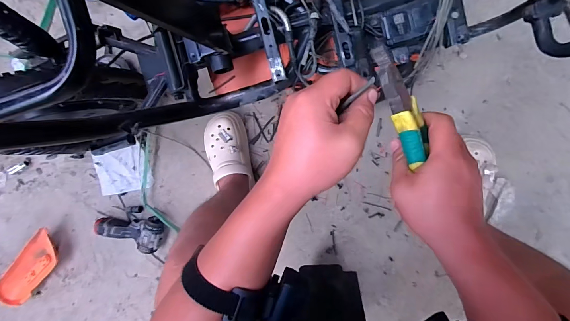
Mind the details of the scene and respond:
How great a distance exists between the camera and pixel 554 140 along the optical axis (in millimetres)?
766

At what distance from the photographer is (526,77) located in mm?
745

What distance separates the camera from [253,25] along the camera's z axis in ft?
1.858

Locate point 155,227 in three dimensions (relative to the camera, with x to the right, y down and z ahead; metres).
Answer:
(-0.376, 0.195, 0.891)

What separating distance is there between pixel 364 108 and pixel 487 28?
1.243 ft

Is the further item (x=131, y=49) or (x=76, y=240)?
(x=76, y=240)

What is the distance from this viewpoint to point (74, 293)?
1009mm

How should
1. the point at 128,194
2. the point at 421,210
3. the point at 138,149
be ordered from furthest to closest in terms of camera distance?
the point at 128,194 > the point at 138,149 > the point at 421,210

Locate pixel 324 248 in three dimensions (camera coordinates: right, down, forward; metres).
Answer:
(0.114, 0.255, 0.886)

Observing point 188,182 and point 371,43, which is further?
point 188,182

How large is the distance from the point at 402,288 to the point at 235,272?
731 mm

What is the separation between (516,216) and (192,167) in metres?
0.901

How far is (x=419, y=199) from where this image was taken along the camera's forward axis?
0.291m

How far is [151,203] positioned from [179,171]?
13.7 centimetres

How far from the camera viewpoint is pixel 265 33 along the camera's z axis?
529 millimetres

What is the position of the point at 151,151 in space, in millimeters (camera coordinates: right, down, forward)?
(-392, -28, 901)

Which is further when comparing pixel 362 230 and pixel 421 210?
pixel 362 230

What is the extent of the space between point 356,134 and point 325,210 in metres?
0.647

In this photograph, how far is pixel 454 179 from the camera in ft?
0.919

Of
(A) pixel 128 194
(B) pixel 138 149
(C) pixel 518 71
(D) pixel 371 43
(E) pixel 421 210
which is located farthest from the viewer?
(A) pixel 128 194

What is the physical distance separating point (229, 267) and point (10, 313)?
1.205 metres

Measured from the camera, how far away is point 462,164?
28.2cm

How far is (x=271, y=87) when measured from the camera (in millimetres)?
565
